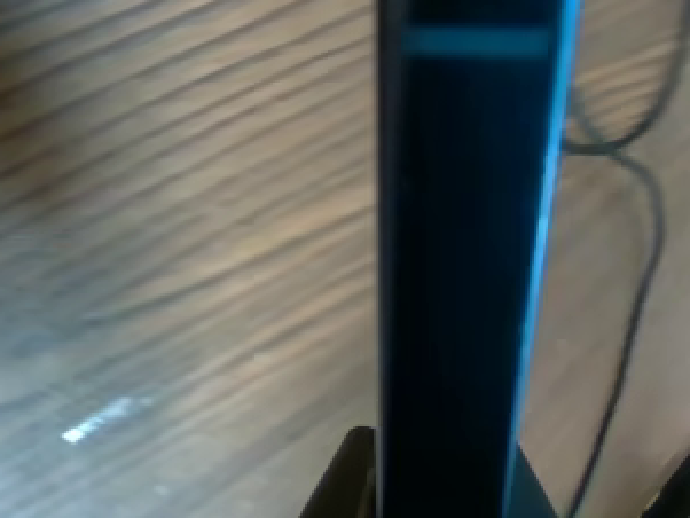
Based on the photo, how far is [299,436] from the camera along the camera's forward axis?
0.271 m

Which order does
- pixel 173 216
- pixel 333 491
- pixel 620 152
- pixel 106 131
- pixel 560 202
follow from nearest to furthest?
pixel 333 491 < pixel 106 131 < pixel 173 216 < pixel 560 202 < pixel 620 152

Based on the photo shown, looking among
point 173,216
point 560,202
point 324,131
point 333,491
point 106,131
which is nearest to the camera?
point 333,491

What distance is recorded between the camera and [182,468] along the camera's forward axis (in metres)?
0.240

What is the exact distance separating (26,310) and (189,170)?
5.4 centimetres

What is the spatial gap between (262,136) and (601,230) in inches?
8.96

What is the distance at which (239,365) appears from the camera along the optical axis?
243 millimetres

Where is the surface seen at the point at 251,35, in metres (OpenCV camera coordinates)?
(-0.026, -0.063, 0.207)

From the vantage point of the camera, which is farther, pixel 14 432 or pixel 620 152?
pixel 620 152

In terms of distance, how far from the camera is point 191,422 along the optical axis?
0.236 m

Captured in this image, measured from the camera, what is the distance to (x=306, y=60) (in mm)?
223

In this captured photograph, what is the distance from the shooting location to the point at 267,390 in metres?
0.254

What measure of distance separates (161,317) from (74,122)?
0.061 m

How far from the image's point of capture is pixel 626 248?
0.407 meters

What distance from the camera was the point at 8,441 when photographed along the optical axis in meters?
0.198

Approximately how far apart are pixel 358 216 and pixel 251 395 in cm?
6.9

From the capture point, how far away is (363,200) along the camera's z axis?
0.257m

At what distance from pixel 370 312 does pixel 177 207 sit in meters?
0.094

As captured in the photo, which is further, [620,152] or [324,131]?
[620,152]

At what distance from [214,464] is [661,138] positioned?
0.967 ft

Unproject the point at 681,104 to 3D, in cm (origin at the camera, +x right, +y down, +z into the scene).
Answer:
(19.1, -8.8, 40.3)

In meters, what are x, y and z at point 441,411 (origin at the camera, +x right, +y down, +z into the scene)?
(0.007, 0.011, 0.057)
